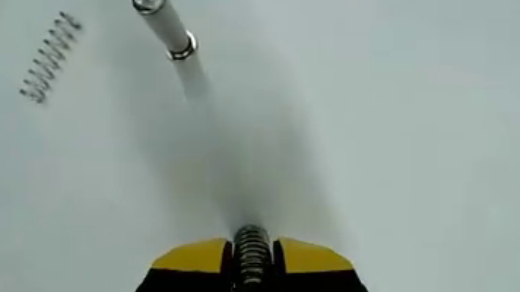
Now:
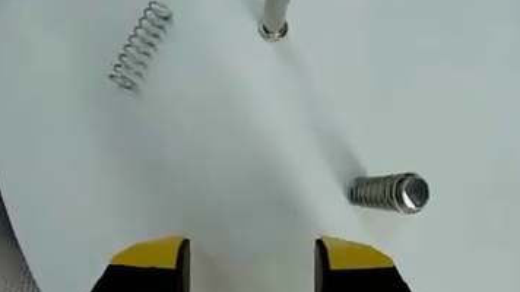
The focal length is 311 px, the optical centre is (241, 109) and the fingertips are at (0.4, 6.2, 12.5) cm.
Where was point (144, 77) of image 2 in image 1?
[52, 89]
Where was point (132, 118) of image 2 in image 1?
[38, 131]
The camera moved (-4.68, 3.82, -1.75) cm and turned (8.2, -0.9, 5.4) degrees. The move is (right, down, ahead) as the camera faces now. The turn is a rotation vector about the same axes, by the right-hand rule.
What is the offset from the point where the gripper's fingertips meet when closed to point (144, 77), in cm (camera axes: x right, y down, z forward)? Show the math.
Same point in image 1: (52, 89)
Lens distortion: too large to triangulate
Estimated depth: about 16.7 cm
Right of the camera: about -5.4 cm
Down from the camera: about -1.8 cm
From the fingertips = (right, down, depth) - fingertips = (-5.4, -1.8, 16.7) - (0.4, 6.2, 12.5) = (-5.8, -8.0, 4.2) cm
Between the fingers? no
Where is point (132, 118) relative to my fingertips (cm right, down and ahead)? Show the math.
Same point in image 1: (38, 131)
Lens distortion: too large to triangulate
Estimated depth: about 16.1 cm
Right of the camera: about -5.9 cm
Down from the camera: about 0.5 cm
From the fingertips = (right, down, depth) - fingertips = (-5.9, 0.5, 16.1) - (0.4, 6.2, 12.5) = (-6.3, -5.7, 3.6) cm
Between the fingers? no
